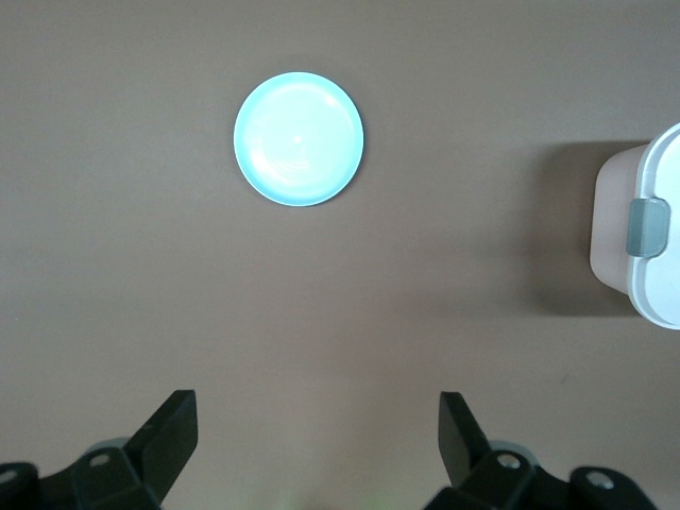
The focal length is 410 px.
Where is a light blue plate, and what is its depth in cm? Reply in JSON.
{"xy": [299, 132], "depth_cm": 58.8}
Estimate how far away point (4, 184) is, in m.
0.622
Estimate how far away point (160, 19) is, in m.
0.579
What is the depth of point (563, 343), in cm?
63.4
